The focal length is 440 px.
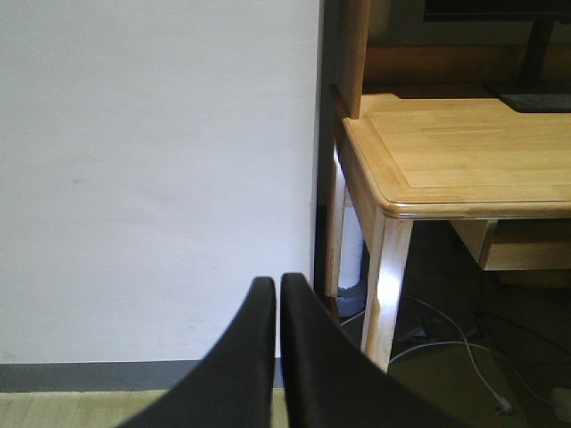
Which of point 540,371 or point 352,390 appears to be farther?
point 540,371

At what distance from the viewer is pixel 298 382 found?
7.5 centimetres

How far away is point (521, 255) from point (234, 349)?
2.012 feet

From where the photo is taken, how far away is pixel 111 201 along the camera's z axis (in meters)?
0.869

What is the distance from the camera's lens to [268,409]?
0.064 meters

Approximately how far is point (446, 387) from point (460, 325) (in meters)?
0.238

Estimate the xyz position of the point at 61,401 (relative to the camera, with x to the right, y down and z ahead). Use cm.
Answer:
(-53.6, 51.5, 110.8)

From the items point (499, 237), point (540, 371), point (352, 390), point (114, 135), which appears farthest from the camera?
point (540, 371)

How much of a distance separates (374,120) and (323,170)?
1.123ft

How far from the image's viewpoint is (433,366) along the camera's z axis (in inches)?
48.35

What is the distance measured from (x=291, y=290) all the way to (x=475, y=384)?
127.9cm

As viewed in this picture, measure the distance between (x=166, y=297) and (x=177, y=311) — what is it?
1.93 inches

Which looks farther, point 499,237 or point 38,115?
point 38,115

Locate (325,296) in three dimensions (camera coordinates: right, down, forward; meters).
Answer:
(0.143, 0.295, 1.290)

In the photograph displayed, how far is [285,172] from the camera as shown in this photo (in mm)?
847

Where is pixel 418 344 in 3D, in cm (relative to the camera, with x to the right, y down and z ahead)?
(41.5, 43.5, 129.3)

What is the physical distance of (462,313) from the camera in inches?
54.93

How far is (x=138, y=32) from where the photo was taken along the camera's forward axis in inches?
28.02

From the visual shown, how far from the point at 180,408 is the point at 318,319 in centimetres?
3.7

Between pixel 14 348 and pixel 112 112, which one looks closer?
pixel 112 112

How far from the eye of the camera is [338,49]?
2.864 feet

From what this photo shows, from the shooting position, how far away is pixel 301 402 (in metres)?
0.069

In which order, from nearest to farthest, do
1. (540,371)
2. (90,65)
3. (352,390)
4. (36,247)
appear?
1. (352,390)
2. (90,65)
3. (36,247)
4. (540,371)
